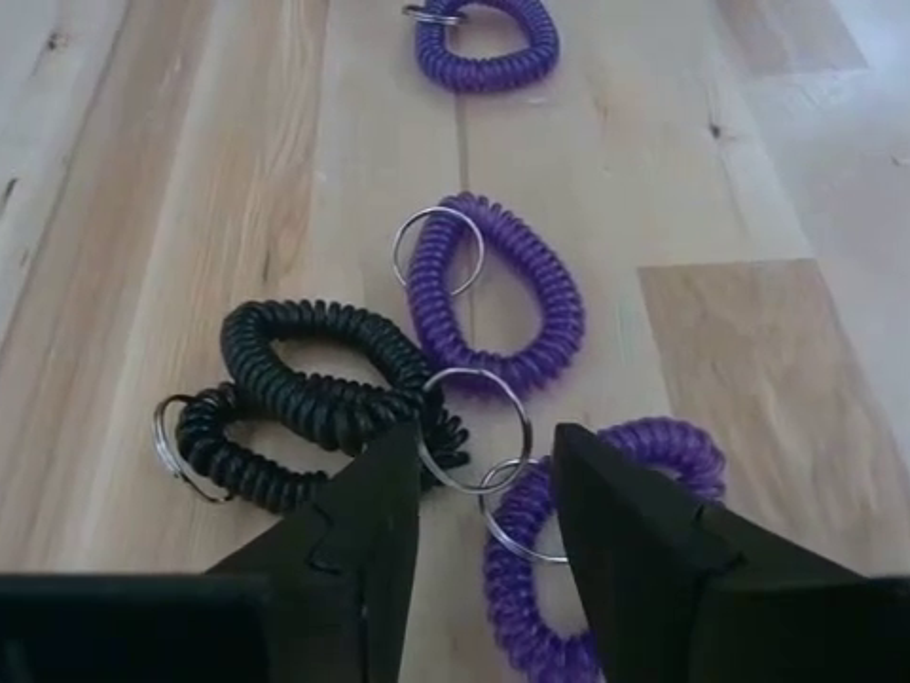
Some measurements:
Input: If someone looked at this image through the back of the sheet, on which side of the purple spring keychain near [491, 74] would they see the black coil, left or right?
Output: right
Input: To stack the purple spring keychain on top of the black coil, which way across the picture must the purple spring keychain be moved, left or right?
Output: left
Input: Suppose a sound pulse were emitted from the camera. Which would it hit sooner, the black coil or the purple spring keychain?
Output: the black coil
